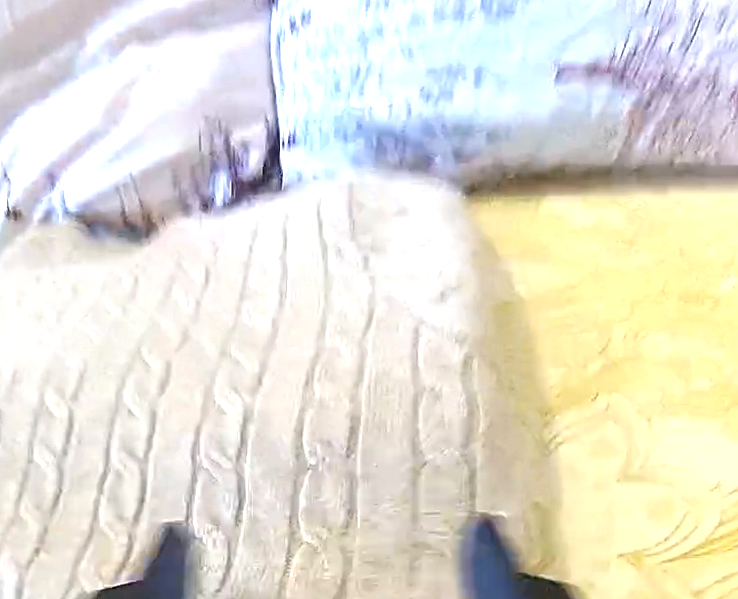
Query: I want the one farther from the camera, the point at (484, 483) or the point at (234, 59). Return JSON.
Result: {"estimate": "point at (234, 59)"}
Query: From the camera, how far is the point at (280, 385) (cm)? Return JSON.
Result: {"estimate_cm": 15.7}
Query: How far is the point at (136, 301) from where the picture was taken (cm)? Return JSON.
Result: {"estimate_cm": 20.4}
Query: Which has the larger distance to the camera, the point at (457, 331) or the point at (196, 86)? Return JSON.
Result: {"estimate": "point at (196, 86)"}
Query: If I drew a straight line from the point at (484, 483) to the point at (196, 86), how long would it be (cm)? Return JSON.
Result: {"estimate_cm": 28.4}
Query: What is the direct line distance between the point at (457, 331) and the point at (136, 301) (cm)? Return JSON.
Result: {"estimate_cm": 11.7}
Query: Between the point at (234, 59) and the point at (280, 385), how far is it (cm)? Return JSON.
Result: {"estimate_cm": 24.2}
